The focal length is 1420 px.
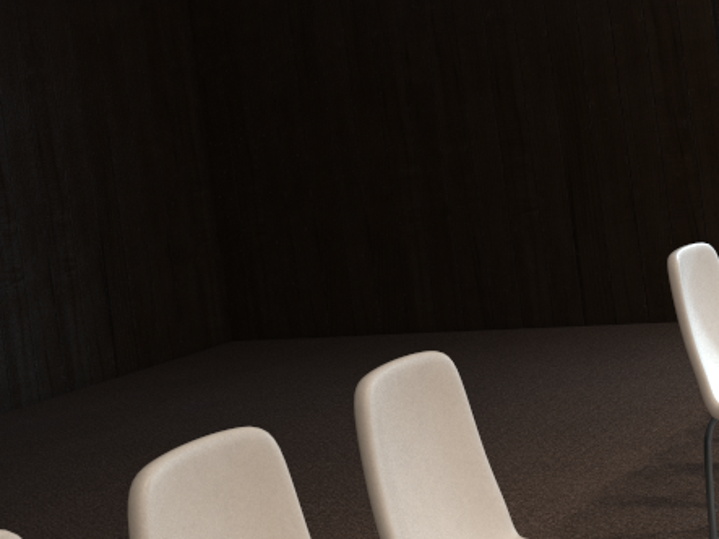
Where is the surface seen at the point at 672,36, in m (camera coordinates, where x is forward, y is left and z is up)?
(8.08, -1.82, 1.35)

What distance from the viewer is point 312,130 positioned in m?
9.64

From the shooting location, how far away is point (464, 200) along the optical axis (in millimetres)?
9050

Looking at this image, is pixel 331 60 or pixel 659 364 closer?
pixel 659 364

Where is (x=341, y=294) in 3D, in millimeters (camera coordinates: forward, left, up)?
(9709, 113, -160)

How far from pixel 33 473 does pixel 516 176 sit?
350cm

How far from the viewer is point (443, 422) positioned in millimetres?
2990

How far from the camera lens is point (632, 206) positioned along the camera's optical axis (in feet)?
27.6

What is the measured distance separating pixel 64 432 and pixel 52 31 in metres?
2.70

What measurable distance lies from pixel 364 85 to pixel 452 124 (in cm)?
71

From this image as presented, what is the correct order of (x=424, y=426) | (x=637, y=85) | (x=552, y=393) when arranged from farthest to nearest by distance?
1. (x=637, y=85)
2. (x=552, y=393)
3. (x=424, y=426)

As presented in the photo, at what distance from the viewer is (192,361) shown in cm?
962

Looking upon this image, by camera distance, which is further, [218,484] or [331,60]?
[331,60]

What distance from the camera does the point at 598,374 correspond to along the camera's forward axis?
23.5 ft

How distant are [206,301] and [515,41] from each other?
2.95m

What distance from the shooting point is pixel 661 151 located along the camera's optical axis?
27.1 ft

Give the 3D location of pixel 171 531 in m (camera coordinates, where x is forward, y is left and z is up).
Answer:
(2.31, 0.29, -0.40)

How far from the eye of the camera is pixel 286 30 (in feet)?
31.6

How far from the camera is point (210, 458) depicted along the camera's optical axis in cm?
240

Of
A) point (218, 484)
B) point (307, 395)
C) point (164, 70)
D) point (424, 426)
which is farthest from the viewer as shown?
point (164, 70)

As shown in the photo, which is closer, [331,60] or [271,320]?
[331,60]

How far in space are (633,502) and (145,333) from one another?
17.4ft

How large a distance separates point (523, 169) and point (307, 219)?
1.71 m
